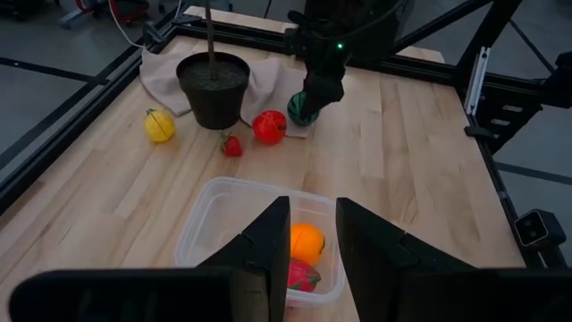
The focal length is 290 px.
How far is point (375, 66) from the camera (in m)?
0.727
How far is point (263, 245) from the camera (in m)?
0.068
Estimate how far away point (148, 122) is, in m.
0.471
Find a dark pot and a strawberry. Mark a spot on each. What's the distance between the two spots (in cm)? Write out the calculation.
Dark pot: pixel (215, 102), depth ≈ 46.8 cm
Strawberry: pixel (231, 148), depth ≈ 48.0 cm
Difference in the image plane ≈ 7.8 cm
Depth difference = 48.0 - 46.8 = 1.2 cm
Straight-line distance = √(difference in the image plane² + depth difference²) = √(7.8² + 1.2²) = 7.9 cm
